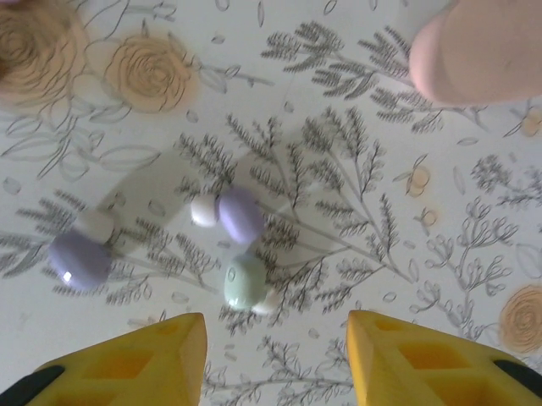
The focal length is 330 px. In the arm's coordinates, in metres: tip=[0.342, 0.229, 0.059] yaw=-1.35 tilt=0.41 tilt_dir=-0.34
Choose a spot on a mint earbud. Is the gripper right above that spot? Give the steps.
Mint earbud: pixel (246, 282)
Going straight down, the gripper lands at: (253, 283)
Offset right in the picture ≈ -0.004 m
Offset up in the picture ≈ 0.001 m
Picture right, in the arm's axes = (cos(yaw), sin(yaw)) = (cos(-1.35), sin(-1.35)) = (0.219, -0.976)
Picture up, in the arm's axes = (-sin(yaw), cos(yaw)) = (0.976, 0.219)
Move = offset right * picture right + offset up * picture up = -0.004 * (0.219, -0.976) + 0.001 * (0.976, 0.219) = (0.000, 0.004) m
Goal = tip + move = (0.342, 0.229) + (0.000, 0.004) = (0.342, 0.233) m
Length of the move = sqrt(0.000^2 + 0.004^2) = 0.004 m
Lined up (within 0.02 m)? 0.004 < 0.02, so yes
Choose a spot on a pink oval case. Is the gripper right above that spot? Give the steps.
Pink oval case: pixel (478, 51)
Going straight down, the gripper lands at: (253, 283)
Offset right in the picture ≈ 0.080 m
Offset up in the picture ≈ 0.088 m
Picture right, in the arm's axes = (cos(yaw), sin(yaw)) = (cos(-1.35), sin(-1.35)) = (0.219, -0.976)
Picture up, in the arm's axes = (-sin(yaw), cos(yaw)) = (0.976, 0.219)
Move = offset right * picture right + offset up * picture up = 0.080 * (0.219, -0.976) + 0.088 * (0.976, 0.219) = (0.103, -0.059) m
Goal = tip + move = (0.342, 0.229) + (0.103, -0.059) = (0.445, 0.170) m
Length of the move = sqrt(0.103^2 + (-0.059)^2) = 0.119 m
Lined up (within 0.02 m)? 0.119 >= 0.02, so no
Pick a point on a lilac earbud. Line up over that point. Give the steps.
Lilac earbud: pixel (240, 213)
Going straight down, the gripper lands at: (253, 283)
Offset right in the picture ≈ -0.006 m
Offset up in the picture ≈ 0.029 m
Picture right, in the arm's axes = (cos(yaw), sin(yaw)) = (cos(-1.35), sin(-1.35)) = (0.219, -0.976)
Picture up, in the arm's axes = (-sin(yaw), cos(yaw)) = (0.976, 0.219)
Move = offset right * picture right + offset up * picture up = -0.006 * (0.219, -0.976) + 0.029 * (0.976, 0.219) = (0.027, 0.012) m
Goal = tip + move = (0.342, 0.229) + (0.027, 0.012) = (0.369, 0.241) m
Length of the move = sqrt(0.027^2 + 0.012^2) = 0.030 m
Lined up to begin with (within 0.02 m)? 0.030 >= 0.02, so no
